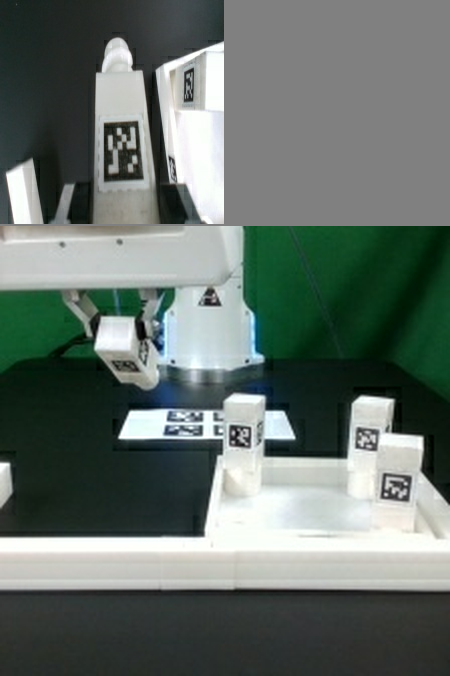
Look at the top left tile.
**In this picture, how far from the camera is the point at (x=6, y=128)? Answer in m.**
0.224m

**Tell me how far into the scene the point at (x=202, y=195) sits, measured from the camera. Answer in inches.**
9.2in

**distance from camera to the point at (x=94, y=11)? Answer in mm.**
230mm

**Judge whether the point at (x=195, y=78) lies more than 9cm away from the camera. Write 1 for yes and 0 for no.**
1

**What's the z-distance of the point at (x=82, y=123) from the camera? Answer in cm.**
22.8cm

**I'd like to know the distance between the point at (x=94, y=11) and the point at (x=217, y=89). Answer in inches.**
6.5in

